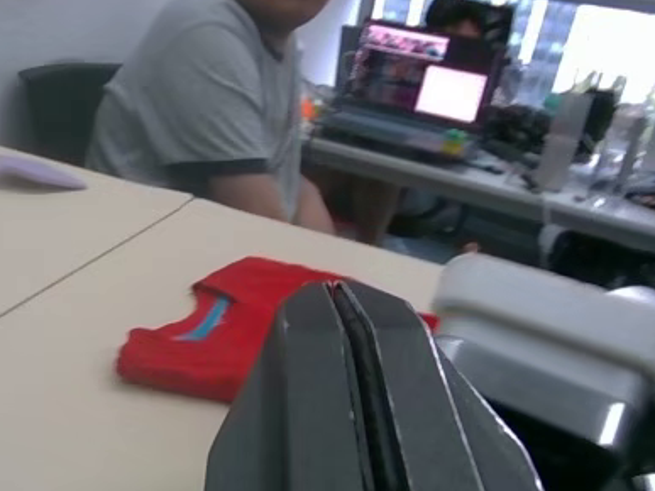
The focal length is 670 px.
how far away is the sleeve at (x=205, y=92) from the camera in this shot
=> 95.7 cm.
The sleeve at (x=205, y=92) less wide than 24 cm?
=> Yep.
